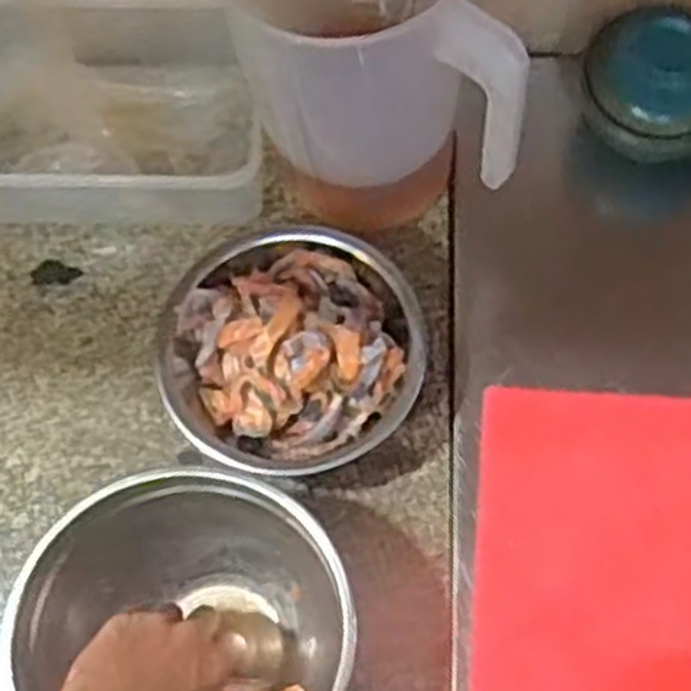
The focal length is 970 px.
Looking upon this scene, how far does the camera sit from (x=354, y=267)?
75.3cm

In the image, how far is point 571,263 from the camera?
915mm

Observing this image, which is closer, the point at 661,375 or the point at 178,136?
the point at 178,136

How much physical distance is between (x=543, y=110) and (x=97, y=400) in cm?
45.0

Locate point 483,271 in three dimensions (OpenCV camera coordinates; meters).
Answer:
(0.130, -0.067, 0.914)

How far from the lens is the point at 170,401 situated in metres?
0.722

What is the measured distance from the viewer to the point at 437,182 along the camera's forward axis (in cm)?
81.8

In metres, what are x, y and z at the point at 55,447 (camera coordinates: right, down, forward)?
(-0.220, 0.081, 0.771)

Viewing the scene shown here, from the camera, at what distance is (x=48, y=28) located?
84.2cm

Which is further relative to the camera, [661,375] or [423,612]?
[661,375]

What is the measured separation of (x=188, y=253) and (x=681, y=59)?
0.422 m

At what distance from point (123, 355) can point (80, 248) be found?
0.345 feet

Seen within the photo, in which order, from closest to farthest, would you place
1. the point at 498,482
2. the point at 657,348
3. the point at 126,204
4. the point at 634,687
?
the point at 634,687, the point at 498,482, the point at 126,204, the point at 657,348

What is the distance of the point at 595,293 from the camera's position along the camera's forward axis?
3.024 ft

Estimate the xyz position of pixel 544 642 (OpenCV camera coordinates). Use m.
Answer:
(0.140, 0.209, 0.658)

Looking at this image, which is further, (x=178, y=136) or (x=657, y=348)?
(x=657, y=348)

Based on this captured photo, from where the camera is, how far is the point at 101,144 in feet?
2.592

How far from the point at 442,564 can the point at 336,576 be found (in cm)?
12.0

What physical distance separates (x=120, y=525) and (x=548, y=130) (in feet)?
1.625

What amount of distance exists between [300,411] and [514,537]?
17.9 centimetres

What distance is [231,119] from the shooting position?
0.854 metres

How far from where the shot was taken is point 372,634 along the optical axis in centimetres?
68.8

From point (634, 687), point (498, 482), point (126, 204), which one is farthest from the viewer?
point (126, 204)
